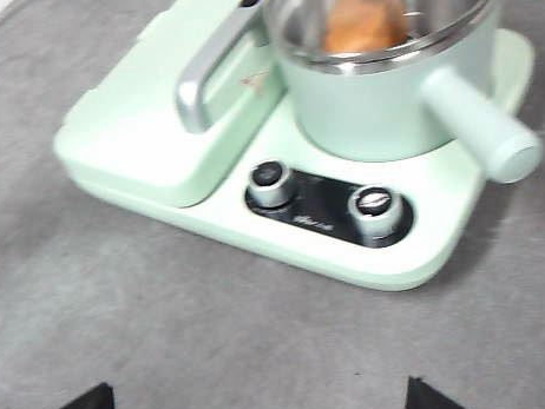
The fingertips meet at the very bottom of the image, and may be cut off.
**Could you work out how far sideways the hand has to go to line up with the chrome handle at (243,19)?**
1.3 centimeters to the left

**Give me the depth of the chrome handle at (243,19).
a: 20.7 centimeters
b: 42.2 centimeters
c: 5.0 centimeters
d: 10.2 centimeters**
b

